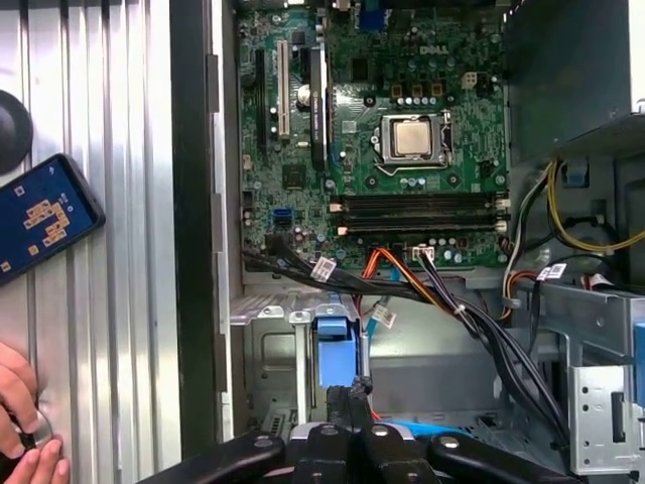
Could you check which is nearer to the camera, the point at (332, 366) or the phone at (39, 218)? The point at (332, 366)
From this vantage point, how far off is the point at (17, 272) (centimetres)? Around 37.5 centimetres
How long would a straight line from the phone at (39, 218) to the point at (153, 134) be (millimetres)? Around 132 millimetres
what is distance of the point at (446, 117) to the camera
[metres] Around 0.363 metres
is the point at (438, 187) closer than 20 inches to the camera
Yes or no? Yes
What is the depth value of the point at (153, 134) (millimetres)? Around 385 millimetres
